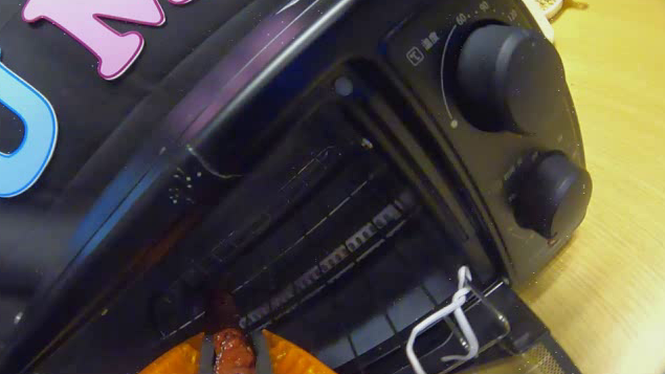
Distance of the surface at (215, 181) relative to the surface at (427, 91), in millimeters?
Roughly 57 mm.

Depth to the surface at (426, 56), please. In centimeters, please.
Roughly 7.5 cm.

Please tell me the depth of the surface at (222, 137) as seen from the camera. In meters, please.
Roughly 0.069 m.

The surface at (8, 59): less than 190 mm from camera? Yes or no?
No.

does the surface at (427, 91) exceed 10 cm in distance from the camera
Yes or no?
No.

